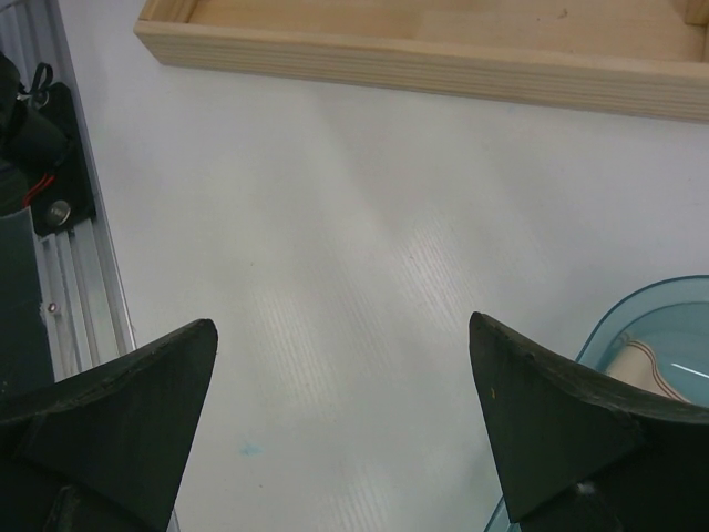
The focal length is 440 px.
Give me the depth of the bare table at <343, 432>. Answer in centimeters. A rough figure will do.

35 cm.

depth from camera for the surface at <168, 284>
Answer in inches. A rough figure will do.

17 in.

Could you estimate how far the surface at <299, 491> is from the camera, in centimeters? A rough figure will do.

35 cm.

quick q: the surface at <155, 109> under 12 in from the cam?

Nope.

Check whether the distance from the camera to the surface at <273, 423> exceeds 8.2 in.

Yep.

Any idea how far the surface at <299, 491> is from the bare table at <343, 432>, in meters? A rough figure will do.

0.06 m.

